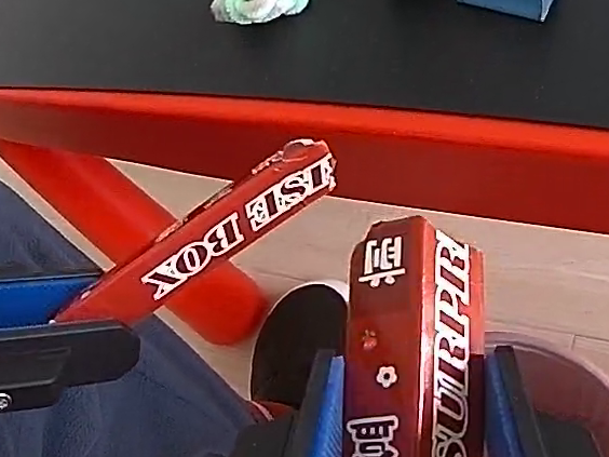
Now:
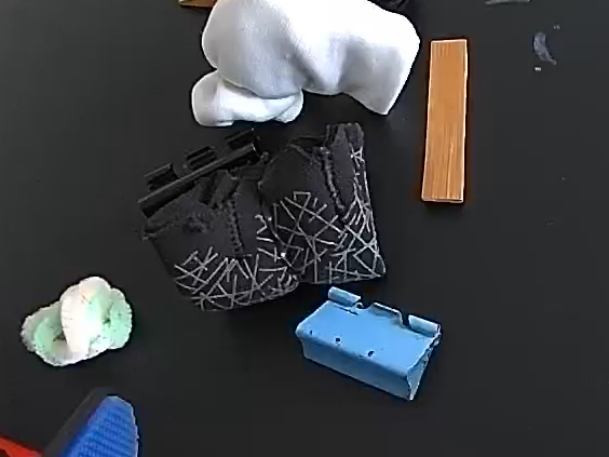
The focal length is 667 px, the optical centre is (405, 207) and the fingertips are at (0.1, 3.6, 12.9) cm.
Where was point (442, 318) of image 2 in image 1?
out of view
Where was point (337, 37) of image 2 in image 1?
out of view
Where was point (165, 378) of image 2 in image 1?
[339, 30]
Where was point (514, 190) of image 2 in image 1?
out of view
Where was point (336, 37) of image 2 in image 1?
out of view
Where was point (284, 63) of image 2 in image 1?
out of view
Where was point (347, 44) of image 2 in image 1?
out of view
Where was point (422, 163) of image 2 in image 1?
out of view
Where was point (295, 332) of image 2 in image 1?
out of view
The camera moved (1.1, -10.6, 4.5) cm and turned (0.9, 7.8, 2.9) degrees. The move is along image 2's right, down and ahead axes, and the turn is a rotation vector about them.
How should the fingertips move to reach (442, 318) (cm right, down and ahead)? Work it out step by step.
Same point in image 1: out of view, so can't triangulate
Depth ≈ 17.5 cm
Right of the camera = (x − centre x) × depth / focal length = (442 − 405) × 17.5 / 667 = 1.0 cm
Down from the camera = (y − centre y) × depth / focal length = (318 − 207) × 17.5 / 667 = 2.9 cm
From the fingertips = (right, down, depth) − fingertips = (1.0, 2.9, 17.5) − (0.1, 3.6, 12.9) = (0.9, -0.7, 4.6) cm
Between the fingers? no
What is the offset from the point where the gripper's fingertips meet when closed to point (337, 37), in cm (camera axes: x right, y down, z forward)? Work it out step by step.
Same point in image 1: out of view, so can't triangulate
Depth ≈ 17.7 cm
Right of the camera = (x − centre x) × depth / focal length = (337 − 405) × 17.7 / 667 = -1.8 cm
Down from the camera = (y − centre y) × depth / focal length = (37 − 207) × 17.7 / 667 = -4.5 cm
From the fingertips = (right, down, depth) − fingertips = (-1.8, -4.5, 17.7) − (0.1, 3.6, 12.9) = (-1.9, -8.1, 4.8) cm
Between the fingers? no
